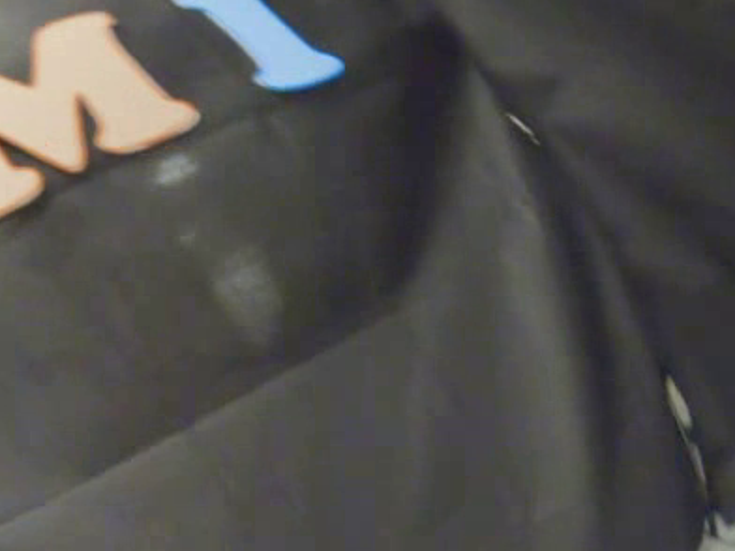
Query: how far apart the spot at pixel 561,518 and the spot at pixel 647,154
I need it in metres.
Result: 0.631 m.
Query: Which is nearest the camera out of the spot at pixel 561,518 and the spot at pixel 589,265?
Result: The spot at pixel 561,518.
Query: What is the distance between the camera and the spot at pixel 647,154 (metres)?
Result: 0.883 m.
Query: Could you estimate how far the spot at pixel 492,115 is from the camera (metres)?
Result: 0.979 m.
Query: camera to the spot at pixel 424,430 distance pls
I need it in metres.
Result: 0.748 m.
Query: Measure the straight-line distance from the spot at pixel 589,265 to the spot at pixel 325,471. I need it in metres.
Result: 0.555 m.
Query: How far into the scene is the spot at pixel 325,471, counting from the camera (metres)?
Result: 0.684 m.
